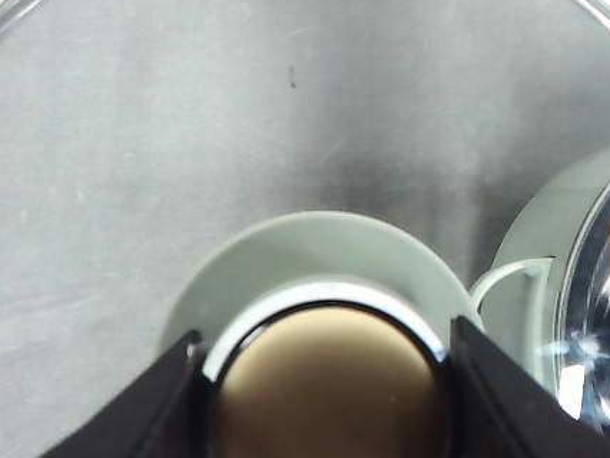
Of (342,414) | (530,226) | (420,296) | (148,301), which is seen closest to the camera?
(342,414)

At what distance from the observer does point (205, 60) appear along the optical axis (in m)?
0.435

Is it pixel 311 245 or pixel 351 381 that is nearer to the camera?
pixel 351 381

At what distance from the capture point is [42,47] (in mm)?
439

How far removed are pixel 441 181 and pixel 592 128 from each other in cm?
10.7

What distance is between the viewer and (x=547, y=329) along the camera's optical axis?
0.277m

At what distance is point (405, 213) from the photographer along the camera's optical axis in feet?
1.369

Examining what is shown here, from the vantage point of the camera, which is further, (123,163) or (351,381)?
(123,163)

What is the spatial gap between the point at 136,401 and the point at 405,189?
34.7 cm

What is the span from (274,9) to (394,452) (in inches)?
15.39

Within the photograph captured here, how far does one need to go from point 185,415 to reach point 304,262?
3.4cm

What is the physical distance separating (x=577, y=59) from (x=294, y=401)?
0.404 meters

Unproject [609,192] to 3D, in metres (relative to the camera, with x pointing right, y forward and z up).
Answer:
(0.132, 0.278, 0.016)

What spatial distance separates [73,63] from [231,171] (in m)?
0.129

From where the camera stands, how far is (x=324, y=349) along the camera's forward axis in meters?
0.098

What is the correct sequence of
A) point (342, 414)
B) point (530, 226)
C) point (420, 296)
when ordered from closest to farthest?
point (342, 414)
point (420, 296)
point (530, 226)

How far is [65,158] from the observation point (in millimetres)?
429

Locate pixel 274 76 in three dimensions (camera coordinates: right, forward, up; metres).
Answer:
(-0.021, 0.433, 0.103)

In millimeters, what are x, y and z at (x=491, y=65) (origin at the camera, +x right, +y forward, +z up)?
(126, 429, 111)

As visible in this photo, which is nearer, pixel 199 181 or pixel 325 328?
pixel 325 328

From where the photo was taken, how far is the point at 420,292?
4.64 inches

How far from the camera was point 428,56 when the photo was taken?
43.1 cm

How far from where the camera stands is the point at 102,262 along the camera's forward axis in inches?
16.48
